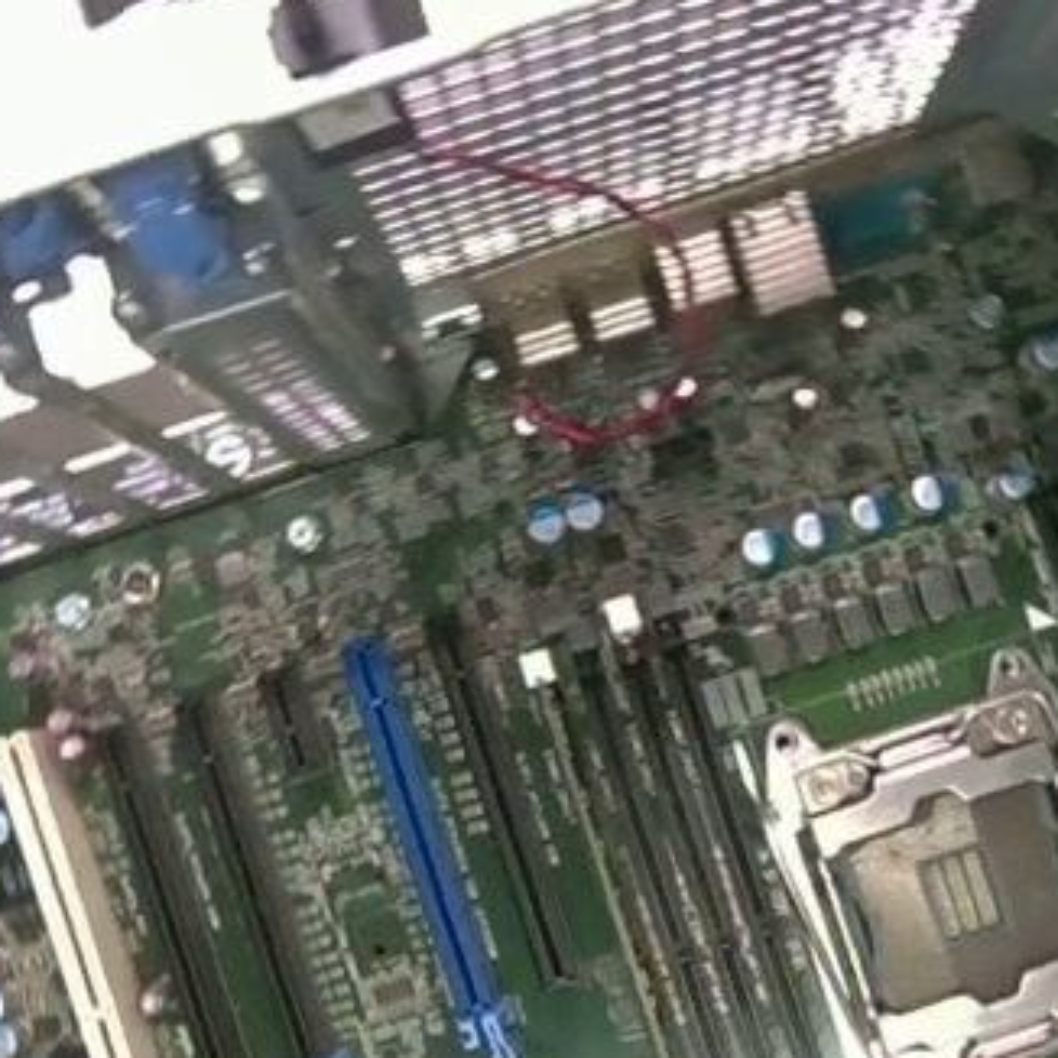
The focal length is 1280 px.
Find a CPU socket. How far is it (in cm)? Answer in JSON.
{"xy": [978, 913], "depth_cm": 30.1}
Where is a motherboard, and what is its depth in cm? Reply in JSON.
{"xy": [806, 767], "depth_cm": 30.1}
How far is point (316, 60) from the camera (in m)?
0.154
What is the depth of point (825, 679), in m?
0.304
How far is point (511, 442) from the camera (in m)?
0.305
